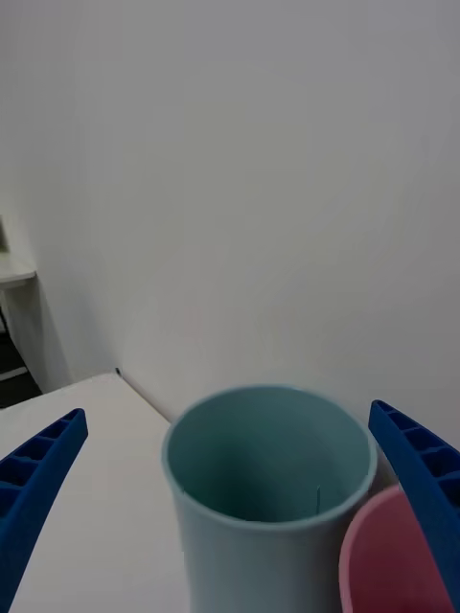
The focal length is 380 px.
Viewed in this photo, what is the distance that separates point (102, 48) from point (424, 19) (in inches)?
19.58

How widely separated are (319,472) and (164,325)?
0.353m

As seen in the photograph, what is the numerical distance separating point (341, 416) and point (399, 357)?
0.249ft

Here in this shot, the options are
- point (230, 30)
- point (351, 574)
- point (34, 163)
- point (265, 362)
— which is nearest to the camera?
point (351, 574)

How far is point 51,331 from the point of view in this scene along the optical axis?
1.460 meters

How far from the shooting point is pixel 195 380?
58.4 cm

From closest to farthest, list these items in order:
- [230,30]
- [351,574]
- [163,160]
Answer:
[351,574] < [230,30] < [163,160]

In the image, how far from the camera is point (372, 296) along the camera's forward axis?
0.970ft

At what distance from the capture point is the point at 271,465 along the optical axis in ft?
1.274

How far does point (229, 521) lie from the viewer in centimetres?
23.0

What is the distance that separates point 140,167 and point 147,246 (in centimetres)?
12.0

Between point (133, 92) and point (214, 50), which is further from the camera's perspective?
point (133, 92)

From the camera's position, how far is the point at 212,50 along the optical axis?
1.204 feet

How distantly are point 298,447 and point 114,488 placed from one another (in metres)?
0.316

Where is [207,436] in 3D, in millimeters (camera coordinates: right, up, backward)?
(-18, -122, -361)

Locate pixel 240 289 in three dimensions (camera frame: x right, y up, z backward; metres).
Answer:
(0.016, 0.022, -0.432)

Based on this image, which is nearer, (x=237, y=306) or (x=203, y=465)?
(x=203, y=465)

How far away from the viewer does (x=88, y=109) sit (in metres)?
0.644

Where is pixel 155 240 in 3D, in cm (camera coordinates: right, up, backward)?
(-10.6, 10.3, -56.9)

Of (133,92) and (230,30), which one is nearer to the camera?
(230,30)

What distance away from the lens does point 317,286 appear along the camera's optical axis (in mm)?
338

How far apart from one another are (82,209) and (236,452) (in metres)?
0.640

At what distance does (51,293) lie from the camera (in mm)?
1278
